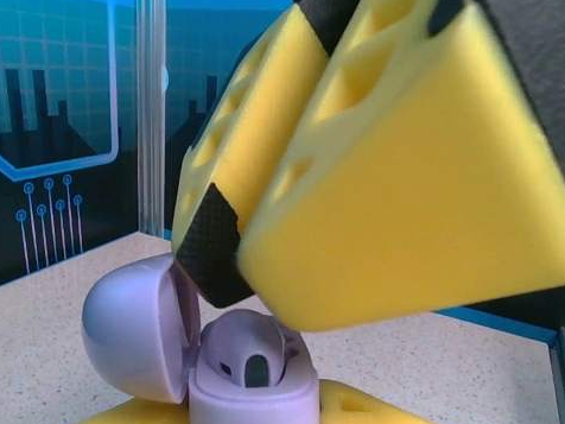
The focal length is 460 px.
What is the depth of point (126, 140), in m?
0.86
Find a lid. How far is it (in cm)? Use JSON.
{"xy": [143, 324], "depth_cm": 6.6}
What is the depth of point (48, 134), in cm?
71.0
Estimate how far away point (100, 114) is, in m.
0.79
